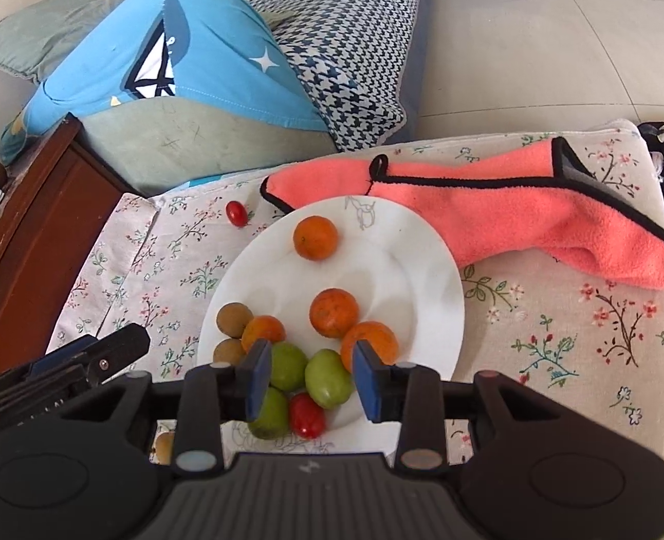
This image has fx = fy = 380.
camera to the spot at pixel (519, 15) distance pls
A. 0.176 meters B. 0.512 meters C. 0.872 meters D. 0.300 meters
C. 0.872 meters
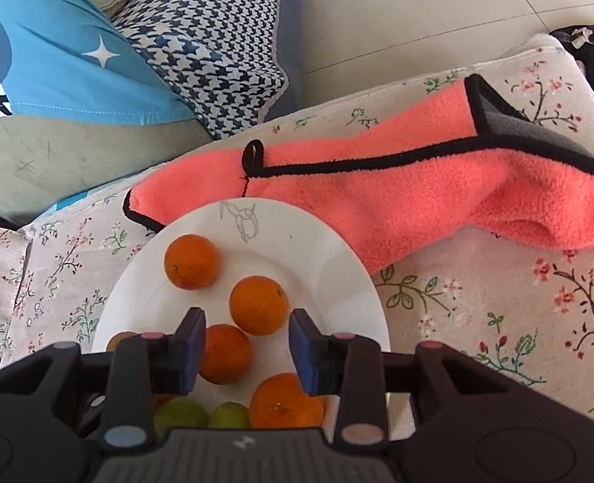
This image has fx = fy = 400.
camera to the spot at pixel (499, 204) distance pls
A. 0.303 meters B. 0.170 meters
B. 0.170 meters
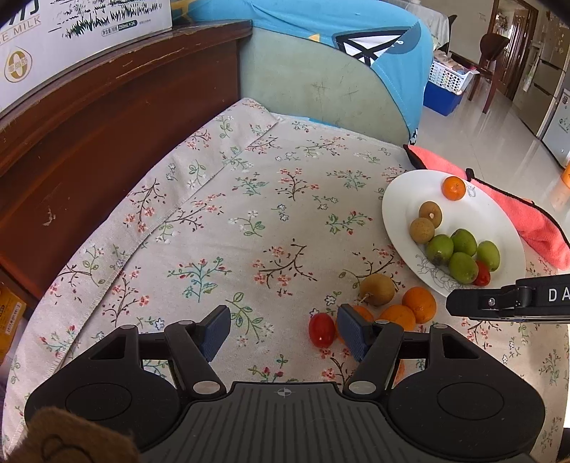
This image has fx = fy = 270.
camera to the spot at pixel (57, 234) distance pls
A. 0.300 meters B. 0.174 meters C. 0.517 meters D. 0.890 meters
B. 0.174 meters
